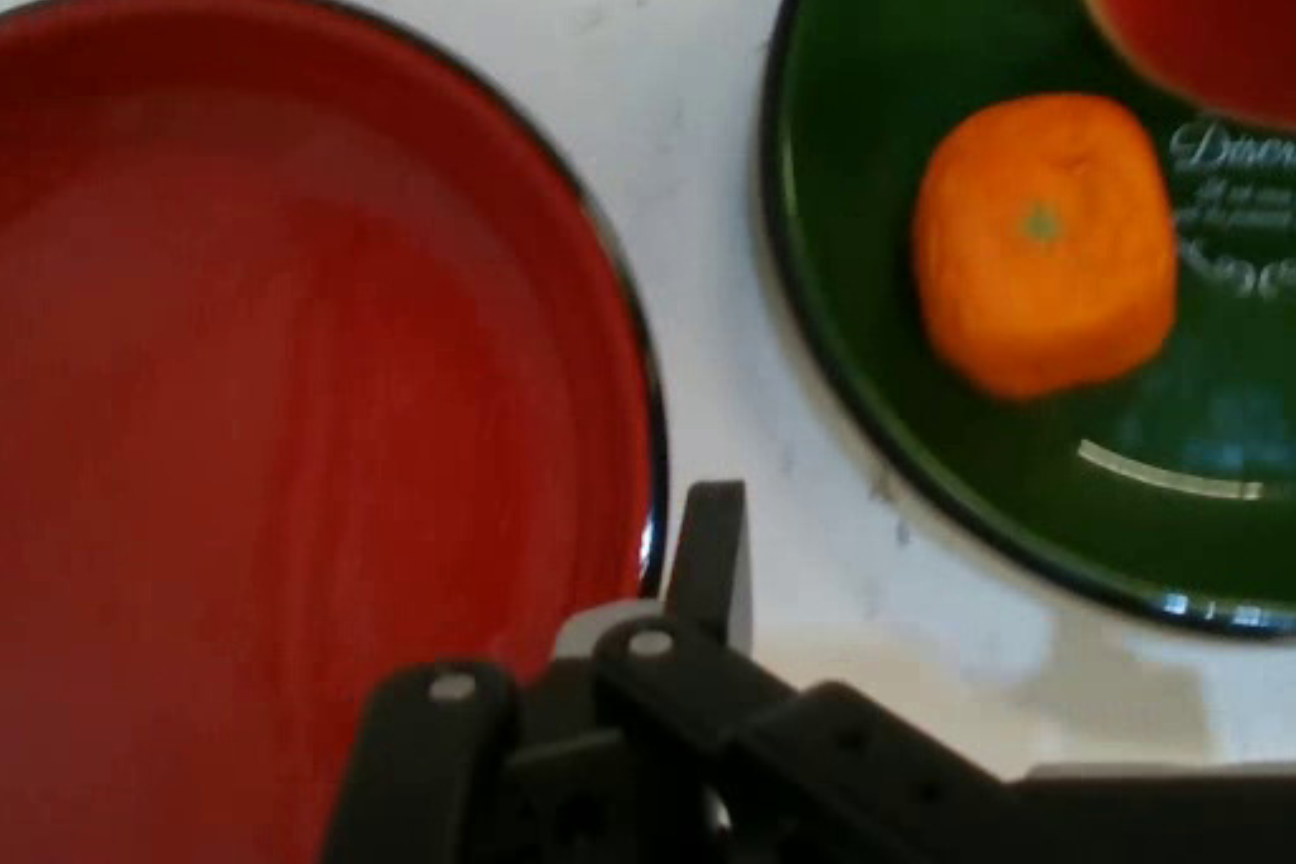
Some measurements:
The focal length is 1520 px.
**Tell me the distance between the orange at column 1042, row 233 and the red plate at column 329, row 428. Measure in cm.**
17.8 cm.

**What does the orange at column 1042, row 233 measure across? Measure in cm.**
5.5 cm.

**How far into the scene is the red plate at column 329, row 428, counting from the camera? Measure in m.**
0.370 m.

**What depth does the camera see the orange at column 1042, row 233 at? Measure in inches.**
12.5 in.

